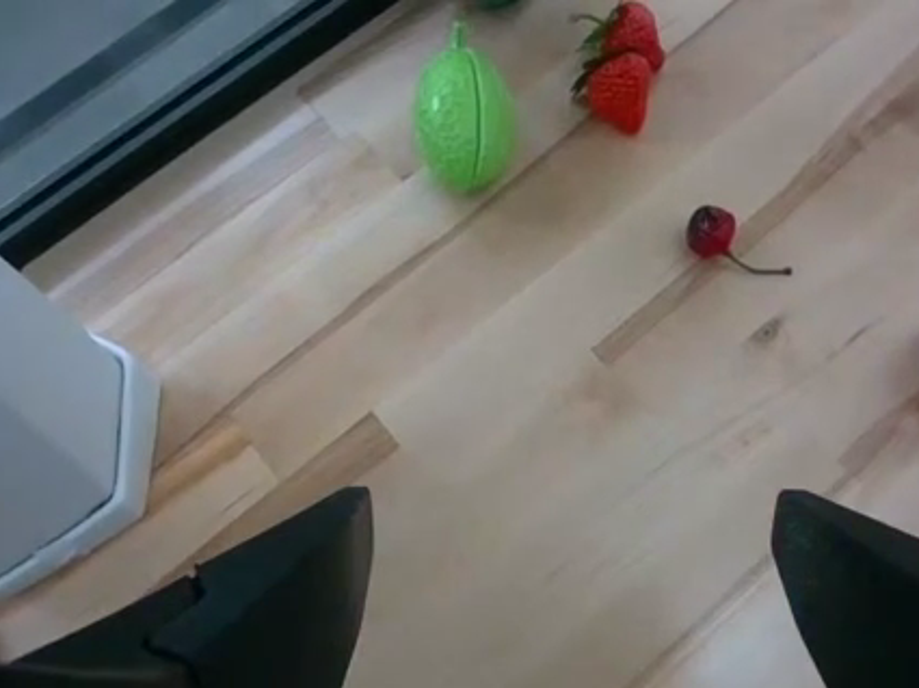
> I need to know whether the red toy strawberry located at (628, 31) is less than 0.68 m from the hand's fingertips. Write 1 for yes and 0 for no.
1
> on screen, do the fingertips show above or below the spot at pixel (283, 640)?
above
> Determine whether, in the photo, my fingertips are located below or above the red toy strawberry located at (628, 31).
below
